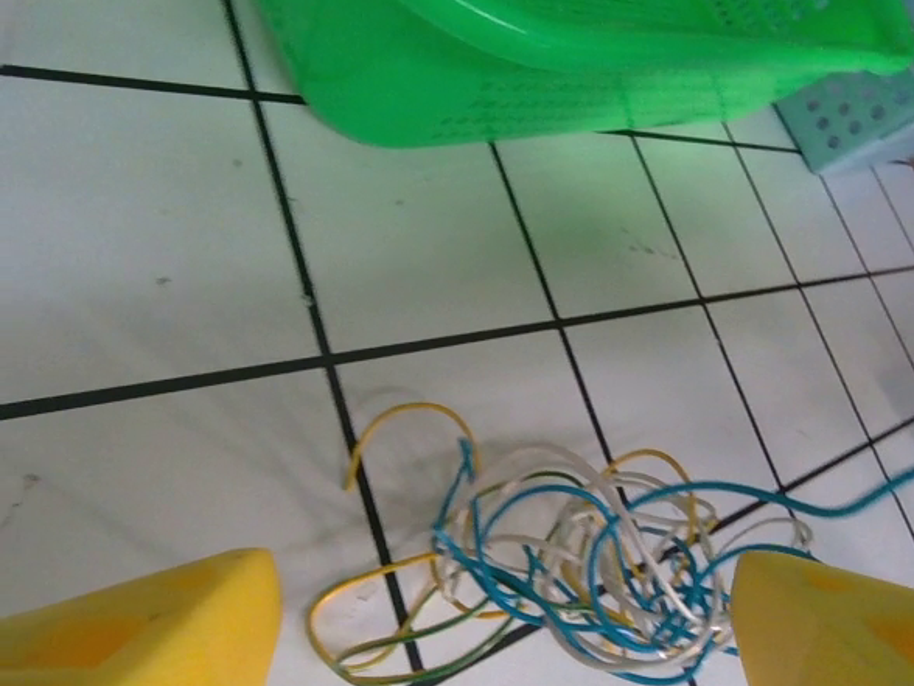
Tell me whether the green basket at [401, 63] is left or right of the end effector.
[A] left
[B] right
A
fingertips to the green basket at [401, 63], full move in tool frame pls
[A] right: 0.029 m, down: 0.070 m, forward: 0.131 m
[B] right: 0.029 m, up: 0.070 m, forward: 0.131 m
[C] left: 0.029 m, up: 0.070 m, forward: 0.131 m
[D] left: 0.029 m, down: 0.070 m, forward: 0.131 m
C
